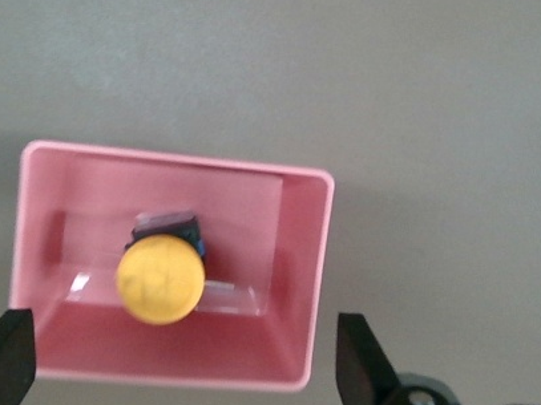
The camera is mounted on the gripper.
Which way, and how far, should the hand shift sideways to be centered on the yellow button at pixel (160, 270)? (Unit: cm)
Looks like 1.7 cm left.

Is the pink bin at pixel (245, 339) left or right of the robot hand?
That's right.

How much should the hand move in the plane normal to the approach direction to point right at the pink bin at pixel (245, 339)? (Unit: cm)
The gripper should go 2.4 cm right and 7.0 cm down.

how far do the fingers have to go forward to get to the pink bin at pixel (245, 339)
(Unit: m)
Around 0.123 m to go.

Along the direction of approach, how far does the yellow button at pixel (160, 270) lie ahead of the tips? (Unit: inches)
Roughly 2.5 in.

